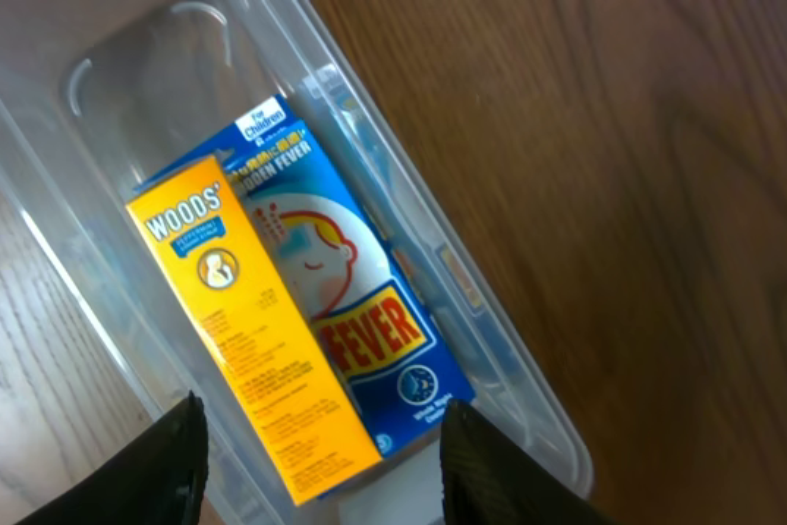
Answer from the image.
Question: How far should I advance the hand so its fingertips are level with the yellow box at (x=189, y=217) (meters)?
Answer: 0.105

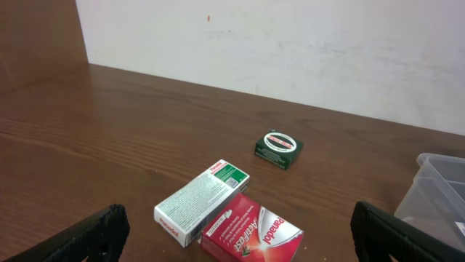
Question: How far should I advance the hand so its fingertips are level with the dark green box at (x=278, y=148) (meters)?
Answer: 0.261

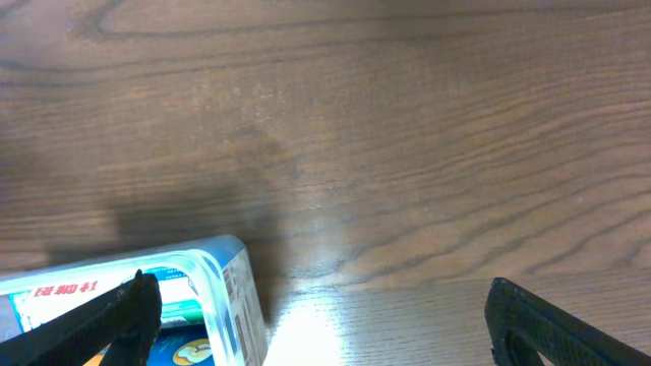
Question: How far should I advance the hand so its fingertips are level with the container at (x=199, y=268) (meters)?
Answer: 0.075

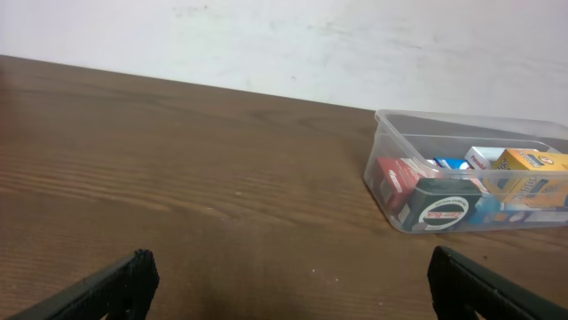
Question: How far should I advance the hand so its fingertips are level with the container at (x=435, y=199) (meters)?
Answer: 0.177

